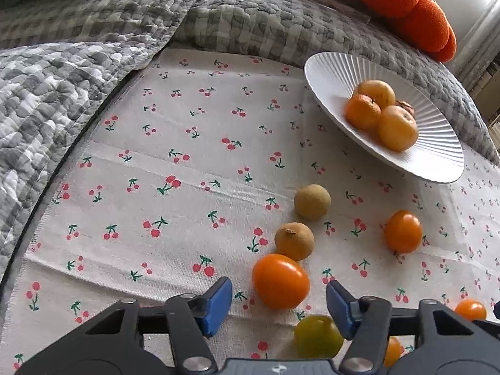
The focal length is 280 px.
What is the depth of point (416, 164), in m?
0.256
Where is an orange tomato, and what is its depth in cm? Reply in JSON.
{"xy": [279, 281], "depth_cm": 14.9}
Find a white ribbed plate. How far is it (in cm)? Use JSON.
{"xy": [333, 75], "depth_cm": 28.4}
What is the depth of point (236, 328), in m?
0.154
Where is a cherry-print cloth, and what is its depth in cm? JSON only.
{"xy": [187, 176], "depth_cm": 19.7}
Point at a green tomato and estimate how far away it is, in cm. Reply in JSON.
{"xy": [318, 339], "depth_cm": 13.9}
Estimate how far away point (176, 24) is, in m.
0.238
